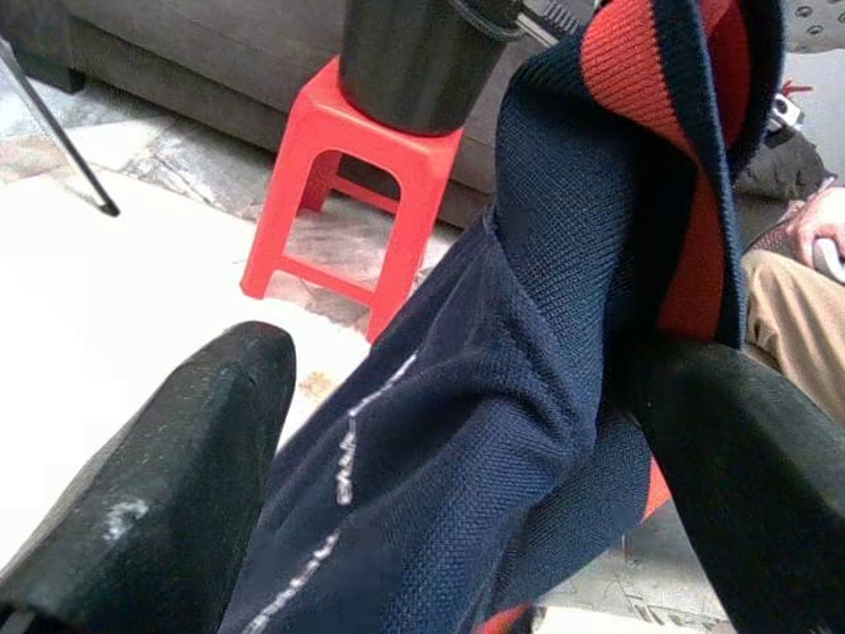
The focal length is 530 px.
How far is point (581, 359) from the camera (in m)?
0.079
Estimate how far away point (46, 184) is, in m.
1.057
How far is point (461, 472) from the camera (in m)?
0.075
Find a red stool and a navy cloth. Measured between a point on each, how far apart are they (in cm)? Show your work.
Red stool: pixel (326, 128), depth ≈ 84.7 cm
Navy cloth: pixel (470, 468), depth ≈ 7.5 cm
Offset in the image plane ≈ 36.1 cm
Depth offset = 84.7 - 7.5 = 77.2 cm
Straight-line distance = √(offset in the image plane² + depth offset²) = √(36.1² + 77.2²) = 85.2 cm
